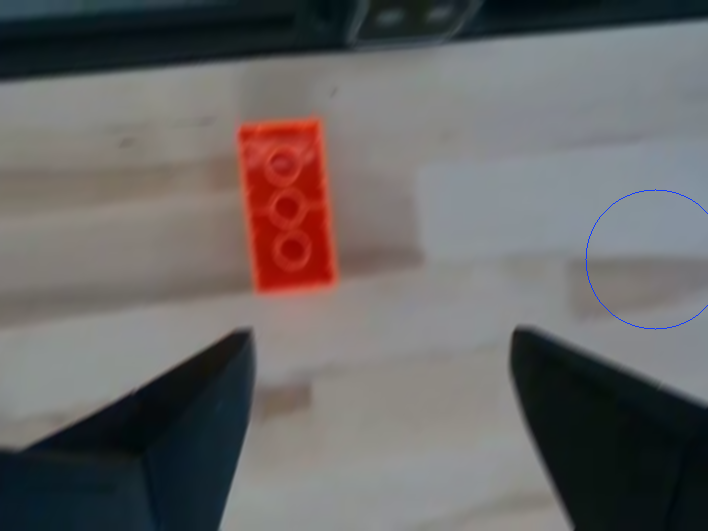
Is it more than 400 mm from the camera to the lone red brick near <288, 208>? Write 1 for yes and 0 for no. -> 0
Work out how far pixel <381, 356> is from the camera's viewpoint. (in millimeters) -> around 217 mm
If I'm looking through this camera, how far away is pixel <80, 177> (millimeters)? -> around 185 mm
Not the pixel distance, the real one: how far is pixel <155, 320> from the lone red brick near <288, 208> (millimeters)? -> around 75 mm
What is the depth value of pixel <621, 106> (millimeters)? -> around 225 mm
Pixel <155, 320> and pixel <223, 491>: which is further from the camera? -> pixel <155, 320>
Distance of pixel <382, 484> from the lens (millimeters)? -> around 226 mm
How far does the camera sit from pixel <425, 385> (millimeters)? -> around 223 mm
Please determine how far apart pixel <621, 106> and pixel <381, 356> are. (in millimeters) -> around 161 mm
